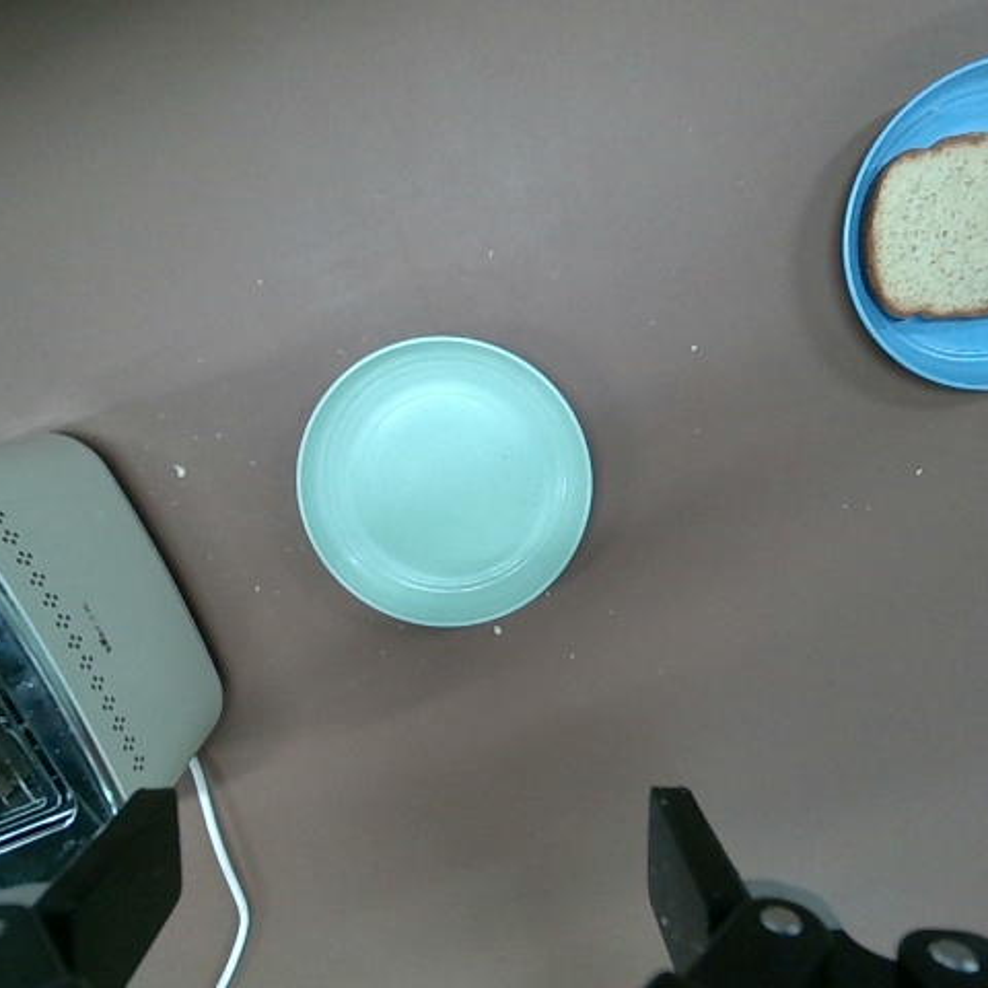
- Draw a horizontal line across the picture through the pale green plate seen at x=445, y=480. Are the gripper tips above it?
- no
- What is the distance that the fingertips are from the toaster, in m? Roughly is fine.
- 0.35 m
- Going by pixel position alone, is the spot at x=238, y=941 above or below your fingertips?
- below
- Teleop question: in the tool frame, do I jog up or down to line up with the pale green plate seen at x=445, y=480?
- up
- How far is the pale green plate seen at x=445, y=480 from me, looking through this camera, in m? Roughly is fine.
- 0.55 m
